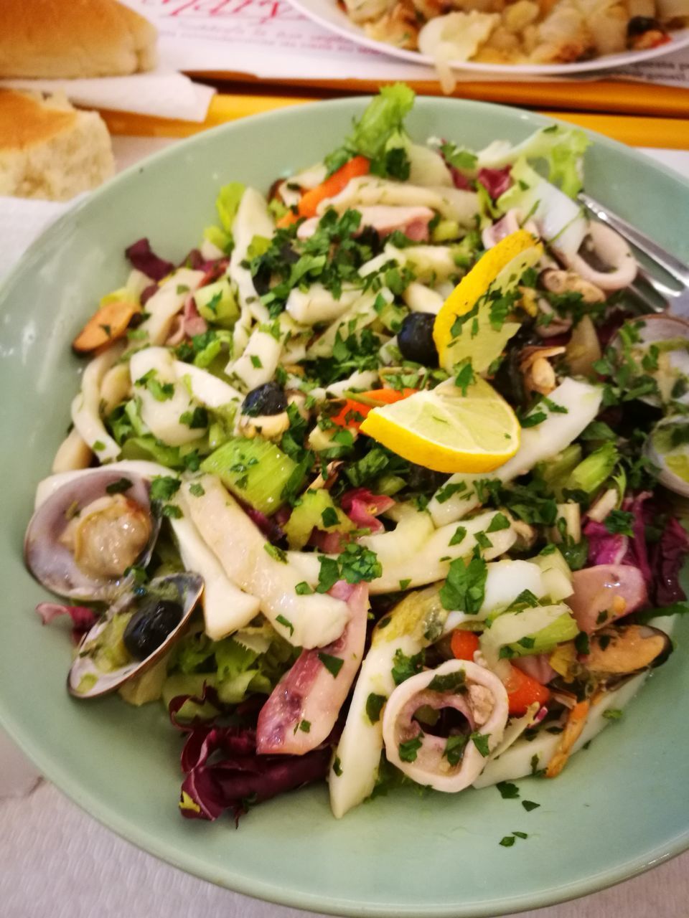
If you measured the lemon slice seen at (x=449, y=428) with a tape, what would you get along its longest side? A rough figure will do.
5 centimetres.

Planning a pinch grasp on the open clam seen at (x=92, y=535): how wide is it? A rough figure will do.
5 centimetres.

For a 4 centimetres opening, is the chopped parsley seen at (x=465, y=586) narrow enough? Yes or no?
Yes.

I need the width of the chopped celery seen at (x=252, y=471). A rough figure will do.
3 centimetres.

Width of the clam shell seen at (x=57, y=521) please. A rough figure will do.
4 centimetres.

